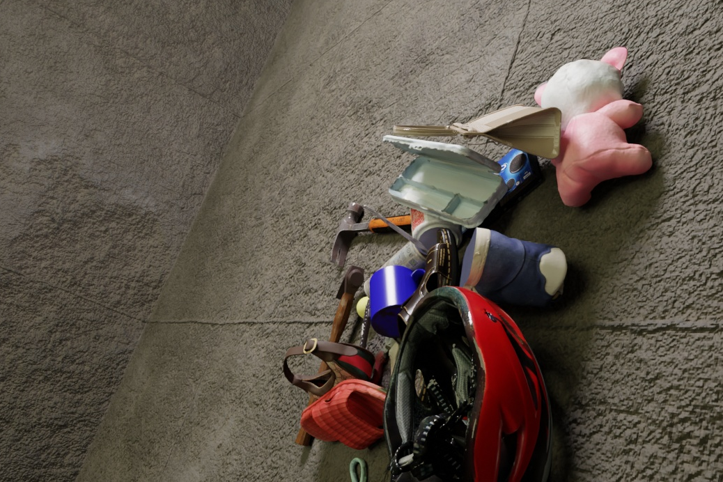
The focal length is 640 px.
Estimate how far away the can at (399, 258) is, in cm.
106.7
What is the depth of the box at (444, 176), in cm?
94.9
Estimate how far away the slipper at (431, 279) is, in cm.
89.9
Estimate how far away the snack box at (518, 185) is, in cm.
96.4
